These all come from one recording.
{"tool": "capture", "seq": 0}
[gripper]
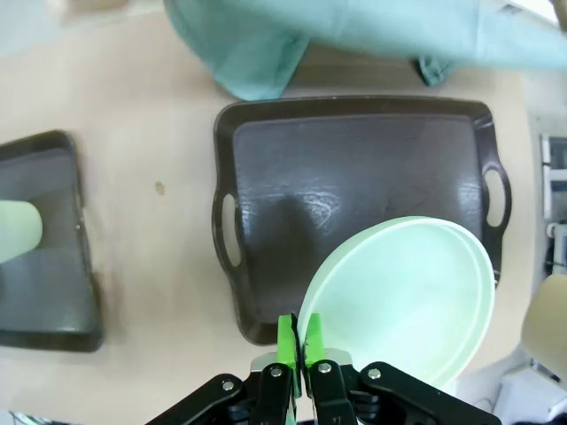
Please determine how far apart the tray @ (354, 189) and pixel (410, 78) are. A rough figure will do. 188 mm
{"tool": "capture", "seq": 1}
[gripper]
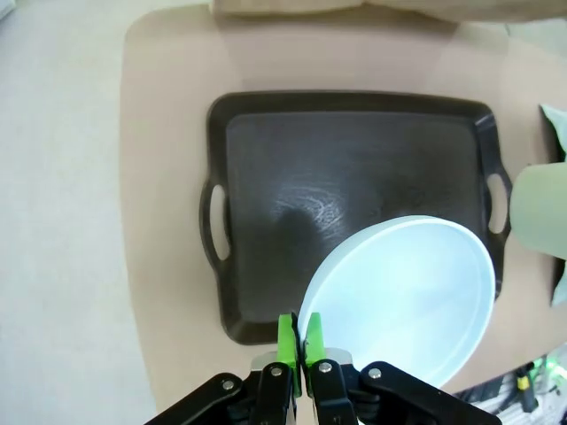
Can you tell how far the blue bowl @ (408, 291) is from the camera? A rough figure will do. 165 mm
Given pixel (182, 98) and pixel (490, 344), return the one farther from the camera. Pixel (490, 344)
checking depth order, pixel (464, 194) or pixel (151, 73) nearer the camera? Pixel (151, 73)
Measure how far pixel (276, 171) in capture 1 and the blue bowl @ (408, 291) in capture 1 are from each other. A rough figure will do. 245 mm
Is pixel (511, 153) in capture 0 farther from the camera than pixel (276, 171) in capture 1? Yes
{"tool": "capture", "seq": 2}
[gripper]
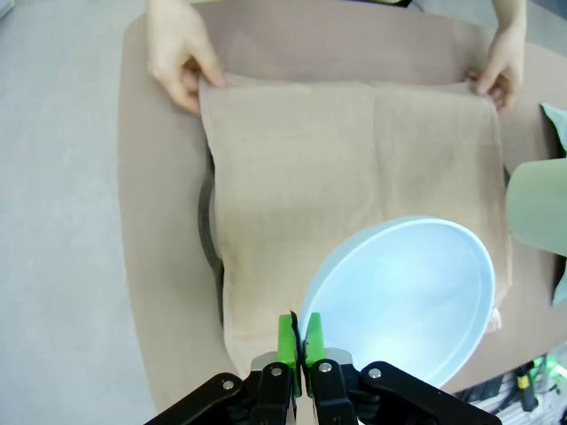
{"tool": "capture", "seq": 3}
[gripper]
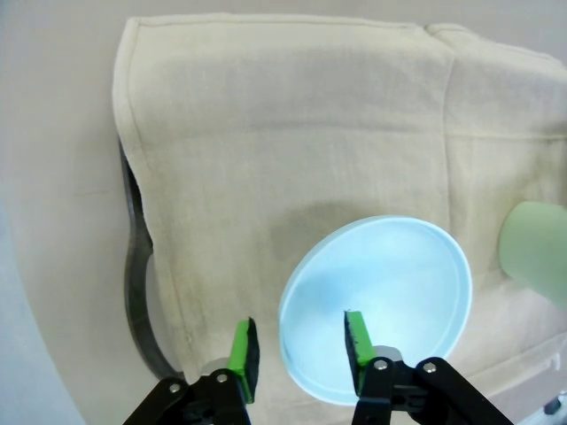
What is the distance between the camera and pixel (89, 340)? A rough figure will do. 178 mm
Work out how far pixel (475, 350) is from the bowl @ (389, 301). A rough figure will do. 127 mm
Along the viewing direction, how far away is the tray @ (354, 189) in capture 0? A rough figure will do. 402 mm
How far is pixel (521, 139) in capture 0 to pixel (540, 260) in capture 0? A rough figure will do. 1409 mm
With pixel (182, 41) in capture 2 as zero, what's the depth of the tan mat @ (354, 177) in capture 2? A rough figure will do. 108 mm
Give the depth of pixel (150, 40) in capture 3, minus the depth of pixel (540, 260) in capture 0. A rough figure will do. -1205 mm
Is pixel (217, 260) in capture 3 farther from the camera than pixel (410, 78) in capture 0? No
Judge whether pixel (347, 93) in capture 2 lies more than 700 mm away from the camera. No
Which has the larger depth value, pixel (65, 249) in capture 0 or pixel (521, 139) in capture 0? Pixel (521, 139) in capture 0
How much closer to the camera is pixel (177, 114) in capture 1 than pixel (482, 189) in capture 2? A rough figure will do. 56 mm
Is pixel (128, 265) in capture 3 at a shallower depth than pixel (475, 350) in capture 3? Yes
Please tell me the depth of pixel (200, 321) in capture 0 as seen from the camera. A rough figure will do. 381 mm
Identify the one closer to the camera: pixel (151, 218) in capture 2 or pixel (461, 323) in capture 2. Pixel (461, 323) in capture 2
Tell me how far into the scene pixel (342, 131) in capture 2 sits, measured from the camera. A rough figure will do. 382 mm
